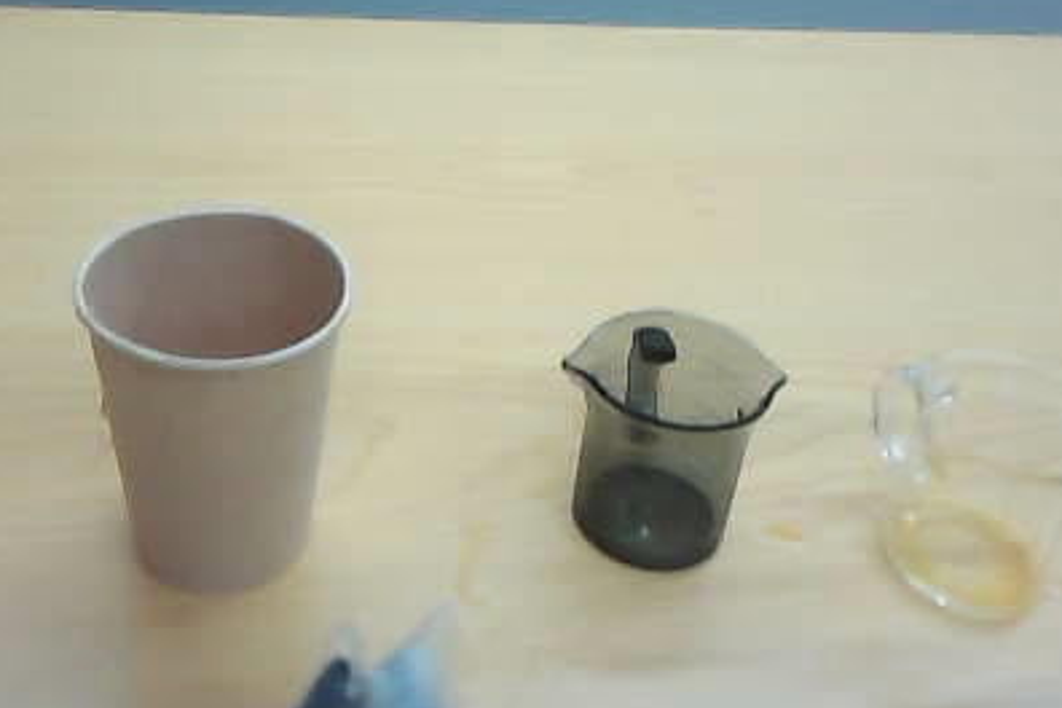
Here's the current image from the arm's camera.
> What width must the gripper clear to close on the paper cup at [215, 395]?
59 millimeters
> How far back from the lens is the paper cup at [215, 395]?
306 millimeters
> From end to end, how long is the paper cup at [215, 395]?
111 millimeters
